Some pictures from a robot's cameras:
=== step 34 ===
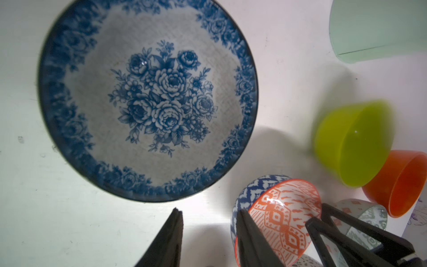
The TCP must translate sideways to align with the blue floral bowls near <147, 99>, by 4.9 centimetres left.
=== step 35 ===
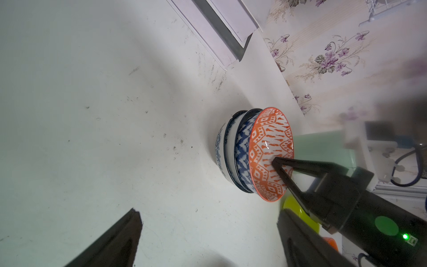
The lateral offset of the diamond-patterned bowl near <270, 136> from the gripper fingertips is 9.7 centimetres right.
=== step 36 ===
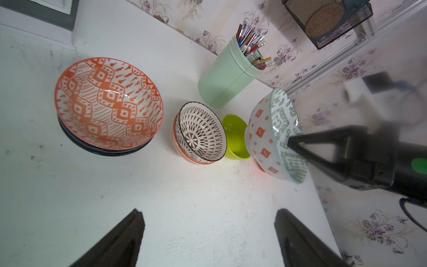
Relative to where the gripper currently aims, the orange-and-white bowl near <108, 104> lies 15.4 centimetres left and 2.1 centimetres up.
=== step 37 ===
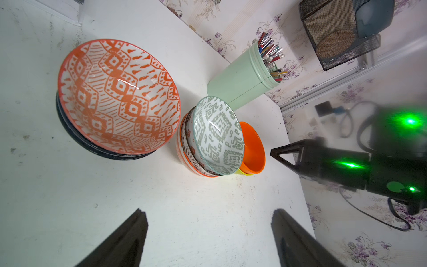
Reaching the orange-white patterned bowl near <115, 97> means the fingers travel 12.1 centimetres left, 3.9 centimetres up and 12.6 centimetres forward.
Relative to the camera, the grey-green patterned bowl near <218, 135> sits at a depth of 29.5 centimetres.
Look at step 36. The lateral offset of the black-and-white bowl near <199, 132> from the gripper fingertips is 2.5 centimetres left.
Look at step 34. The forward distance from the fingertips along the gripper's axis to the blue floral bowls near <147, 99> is 5.3 centimetres.
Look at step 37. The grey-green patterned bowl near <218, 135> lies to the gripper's right.
